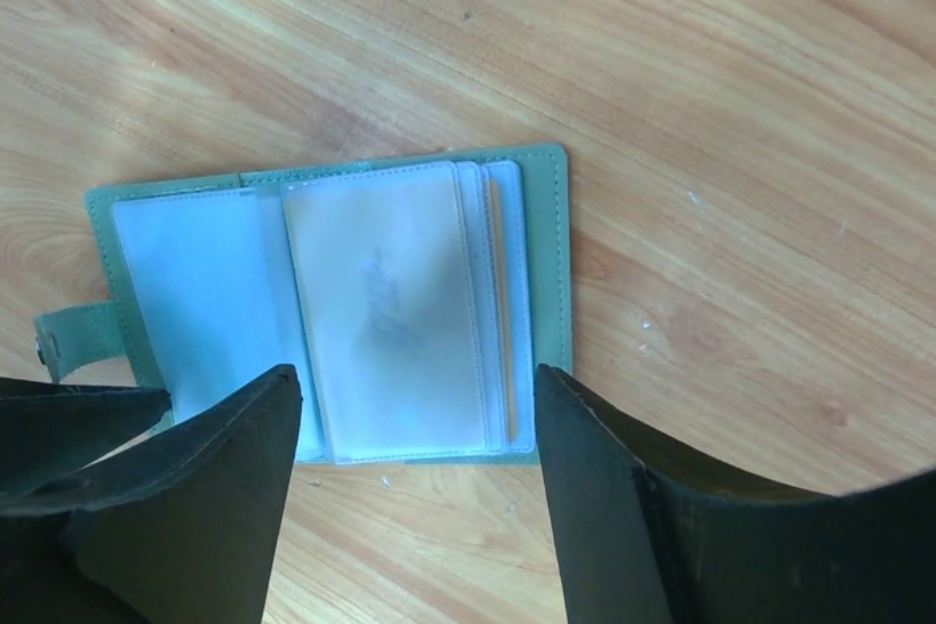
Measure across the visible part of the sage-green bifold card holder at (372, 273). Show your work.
True size ≈ 16.6 cm
Opposite edges: (40, 315), (569, 302)
Apparent size = √((569 − 40)² + (315 − 302)²) = 529 px
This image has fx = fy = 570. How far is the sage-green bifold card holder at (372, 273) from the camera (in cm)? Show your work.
Depth = focal length × true size / apparent size = 570 × 16.6 / 529 = 17.9 cm
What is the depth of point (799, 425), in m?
0.18
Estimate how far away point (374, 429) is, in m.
0.20
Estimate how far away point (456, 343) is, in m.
0.18
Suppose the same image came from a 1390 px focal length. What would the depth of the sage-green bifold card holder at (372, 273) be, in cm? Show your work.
Depth = focal length × true size / apparent size = 1390 × 16.6 / 529 = 43.6 cm
